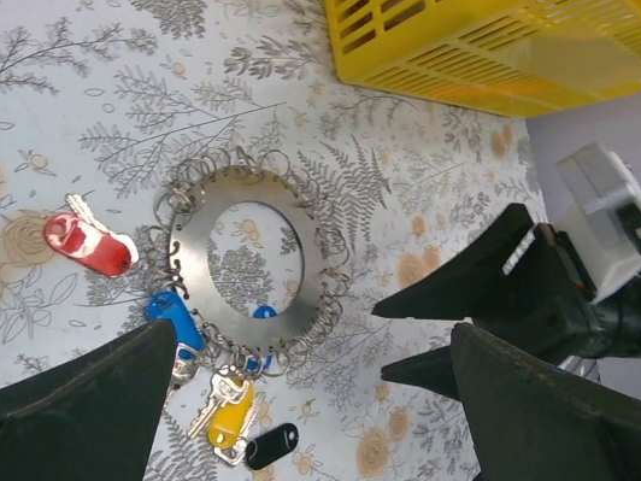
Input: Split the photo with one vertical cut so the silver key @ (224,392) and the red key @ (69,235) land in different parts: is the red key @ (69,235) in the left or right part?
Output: left
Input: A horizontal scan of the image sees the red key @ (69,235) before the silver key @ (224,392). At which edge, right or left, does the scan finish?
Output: right
